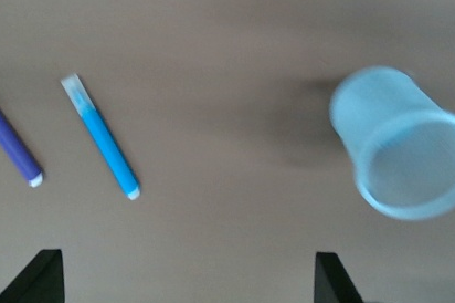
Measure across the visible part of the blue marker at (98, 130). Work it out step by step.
True size ≈ 13.6 cm
Opposite edges: (67, 76), (137, 197)
Size in pixels = √((137 - 67)² + (197 - 76)²) = 140 px
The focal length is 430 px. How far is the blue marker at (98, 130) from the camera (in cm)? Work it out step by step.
Distance from the camera = focal length · true size / size in pixels = 430 · 13.6 / 140 = 41.8 cm
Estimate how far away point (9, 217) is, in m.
0.442
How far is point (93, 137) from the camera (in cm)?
40.1
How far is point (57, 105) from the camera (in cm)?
38.8
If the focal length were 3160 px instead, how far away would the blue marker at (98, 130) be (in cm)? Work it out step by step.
Distance from the camera = focal length · true size / size in pixels = 3160 · 13.6 / 140 = 307.0 cm
